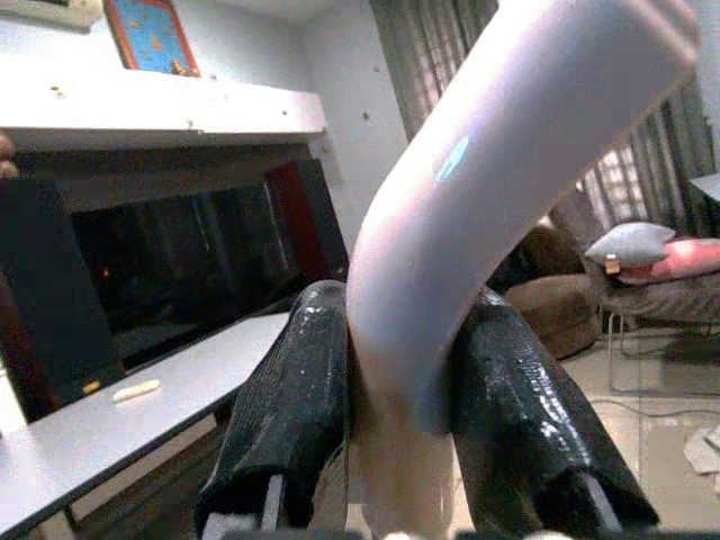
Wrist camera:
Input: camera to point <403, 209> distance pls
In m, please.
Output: 0.064 metres
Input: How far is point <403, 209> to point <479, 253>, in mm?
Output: 12 millimetres
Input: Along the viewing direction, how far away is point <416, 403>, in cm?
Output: 7.2 centimetres
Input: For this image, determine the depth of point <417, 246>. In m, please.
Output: 0.063 metres
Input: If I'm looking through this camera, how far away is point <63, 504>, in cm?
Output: 76.2 centimetres
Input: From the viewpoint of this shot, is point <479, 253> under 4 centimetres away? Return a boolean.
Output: false
